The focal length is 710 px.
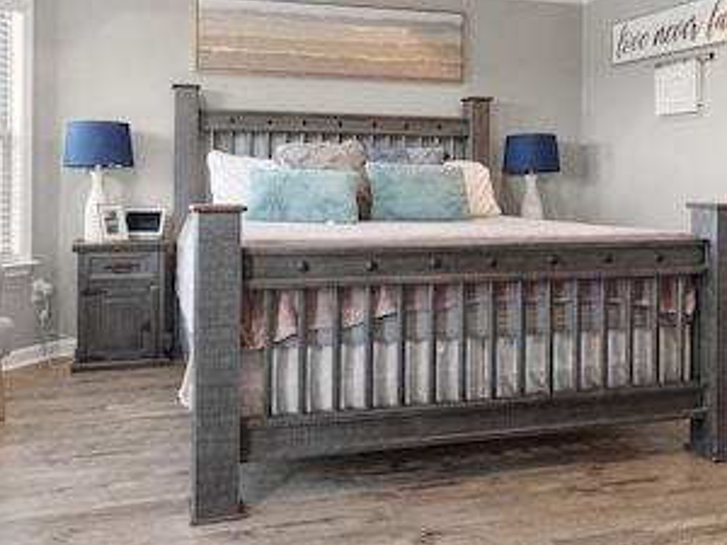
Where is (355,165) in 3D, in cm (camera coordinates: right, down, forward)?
(-5, -62, 403)

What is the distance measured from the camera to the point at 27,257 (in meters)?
4.10

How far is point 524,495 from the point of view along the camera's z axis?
2.52 metres

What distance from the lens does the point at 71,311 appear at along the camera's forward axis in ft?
14.3

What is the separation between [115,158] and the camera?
3.96 meters

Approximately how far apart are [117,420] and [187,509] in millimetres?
1018

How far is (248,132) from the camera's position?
4.41 meters

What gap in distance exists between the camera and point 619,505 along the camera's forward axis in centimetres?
245

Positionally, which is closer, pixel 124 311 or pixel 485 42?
pixel 124 311

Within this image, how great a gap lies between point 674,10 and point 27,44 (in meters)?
3.85

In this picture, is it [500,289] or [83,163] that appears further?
[83,163]

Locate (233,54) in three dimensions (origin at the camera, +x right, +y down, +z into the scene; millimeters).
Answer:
(-829, -1393, 4386)

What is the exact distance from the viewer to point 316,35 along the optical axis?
4.51 meters

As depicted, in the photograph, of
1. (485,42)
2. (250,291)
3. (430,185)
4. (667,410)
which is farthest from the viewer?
(485,42)

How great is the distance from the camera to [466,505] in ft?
8.00

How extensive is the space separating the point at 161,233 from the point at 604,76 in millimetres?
3206

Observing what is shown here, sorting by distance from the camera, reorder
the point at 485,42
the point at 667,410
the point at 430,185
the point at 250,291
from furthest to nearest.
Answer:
the point at 485,42 → the point at 430,185 → the point at 667,410 → the point at 250,291

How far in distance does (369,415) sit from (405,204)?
167 centimetres

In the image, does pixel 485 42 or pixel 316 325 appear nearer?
pixel 316 325

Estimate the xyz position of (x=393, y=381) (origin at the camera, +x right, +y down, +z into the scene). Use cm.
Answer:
(10, 37, 250)

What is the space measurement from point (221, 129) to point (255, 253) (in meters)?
2.30

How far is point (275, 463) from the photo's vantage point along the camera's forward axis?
110 inches

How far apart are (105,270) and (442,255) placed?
91.9 inches
